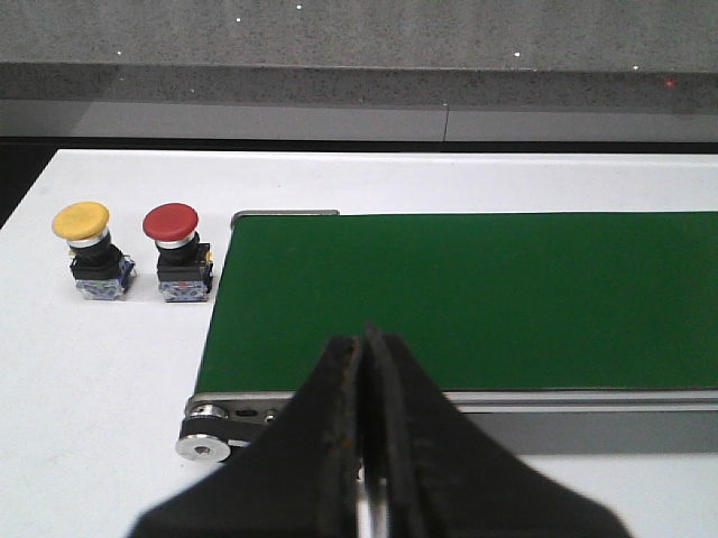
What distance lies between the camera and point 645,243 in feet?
1.264

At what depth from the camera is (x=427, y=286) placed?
1.168ft

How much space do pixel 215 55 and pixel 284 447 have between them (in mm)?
533

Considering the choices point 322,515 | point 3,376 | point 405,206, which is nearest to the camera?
point 322,515

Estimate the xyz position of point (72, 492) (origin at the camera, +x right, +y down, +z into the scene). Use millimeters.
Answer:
(-169, 146, 326)

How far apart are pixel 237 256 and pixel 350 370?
0.292 m

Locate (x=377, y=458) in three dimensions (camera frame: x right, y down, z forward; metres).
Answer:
(0.003, 0.039, 0.100)

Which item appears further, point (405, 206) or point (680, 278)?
point (405, 206)

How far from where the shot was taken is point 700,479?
33.2 centimetres

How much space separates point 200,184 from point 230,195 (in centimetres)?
3.7

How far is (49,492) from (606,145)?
0.577 m

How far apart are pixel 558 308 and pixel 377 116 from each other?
30.4cm

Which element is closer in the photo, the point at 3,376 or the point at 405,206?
the point at 3,376

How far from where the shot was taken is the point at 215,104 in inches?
22.09

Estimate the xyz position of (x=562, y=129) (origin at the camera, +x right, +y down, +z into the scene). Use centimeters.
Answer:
(21.2, -12.0, 57.9)

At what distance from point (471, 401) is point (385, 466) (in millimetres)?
227

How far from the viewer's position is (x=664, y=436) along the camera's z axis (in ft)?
1.090

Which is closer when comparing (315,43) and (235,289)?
(235,289)

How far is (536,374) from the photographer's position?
1.005ft

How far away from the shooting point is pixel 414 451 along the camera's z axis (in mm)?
70

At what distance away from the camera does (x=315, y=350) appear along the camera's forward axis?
32.0 centimetres

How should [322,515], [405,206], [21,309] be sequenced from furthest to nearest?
[405,206]
[21,309]
[322,515]

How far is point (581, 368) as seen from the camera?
1.017 ft
